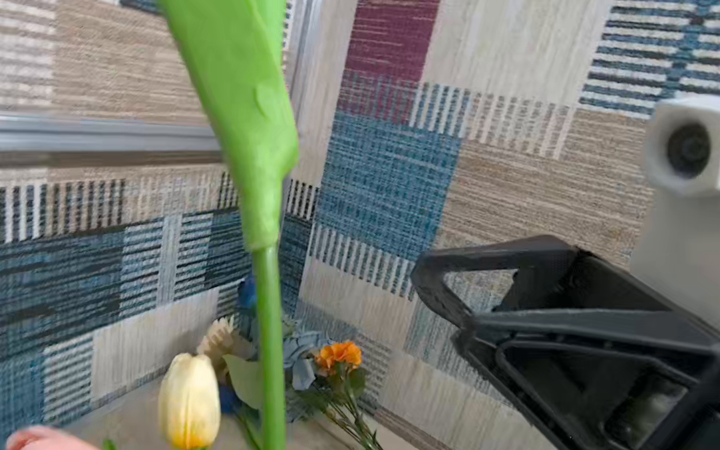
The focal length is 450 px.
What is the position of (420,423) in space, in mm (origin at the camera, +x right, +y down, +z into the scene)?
(92, 311, 781)

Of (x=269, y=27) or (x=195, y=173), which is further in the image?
(x=195, y=173)

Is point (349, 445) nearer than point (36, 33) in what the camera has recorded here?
No

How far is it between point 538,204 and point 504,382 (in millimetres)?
513

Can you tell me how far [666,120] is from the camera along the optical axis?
20.5 cm

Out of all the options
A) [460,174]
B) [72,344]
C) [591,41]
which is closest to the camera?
[72,344]

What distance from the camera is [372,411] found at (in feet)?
2.687

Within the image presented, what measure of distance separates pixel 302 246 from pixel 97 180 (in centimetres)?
40.5

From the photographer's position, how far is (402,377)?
784mm

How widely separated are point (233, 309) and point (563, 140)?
1.954 ft

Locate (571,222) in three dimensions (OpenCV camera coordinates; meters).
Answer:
(0.262, -0.003, 0.645)

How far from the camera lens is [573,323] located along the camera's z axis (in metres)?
0.179

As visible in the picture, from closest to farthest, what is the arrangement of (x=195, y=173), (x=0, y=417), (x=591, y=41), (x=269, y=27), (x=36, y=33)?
(x=269, y=27), (x=36, y=33), (x=0, y=417), (x=591, y=41), (x=195, y=173)

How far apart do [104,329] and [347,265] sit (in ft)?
1.344

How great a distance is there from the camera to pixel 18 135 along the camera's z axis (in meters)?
0.362

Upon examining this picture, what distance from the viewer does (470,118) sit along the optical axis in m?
0.679

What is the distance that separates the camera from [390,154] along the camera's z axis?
738 millimetres

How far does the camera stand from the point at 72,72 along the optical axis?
0.435m

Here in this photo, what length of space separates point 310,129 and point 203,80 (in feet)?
2.410

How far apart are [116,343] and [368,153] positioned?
1.583ft

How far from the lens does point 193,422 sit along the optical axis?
8.32 inches

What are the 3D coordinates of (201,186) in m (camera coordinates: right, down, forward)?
(-0.254, -0.057, 0.672)

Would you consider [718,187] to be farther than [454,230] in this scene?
No
